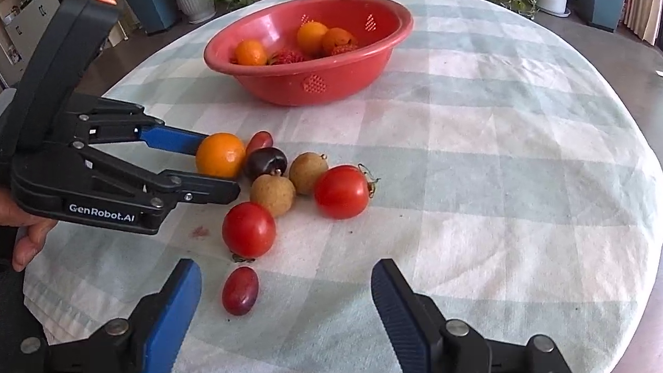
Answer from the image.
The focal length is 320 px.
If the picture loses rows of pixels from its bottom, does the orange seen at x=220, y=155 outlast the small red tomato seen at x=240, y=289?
Yes.
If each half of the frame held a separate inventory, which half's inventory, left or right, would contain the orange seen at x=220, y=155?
Left.
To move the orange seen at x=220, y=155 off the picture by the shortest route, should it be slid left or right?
Left.
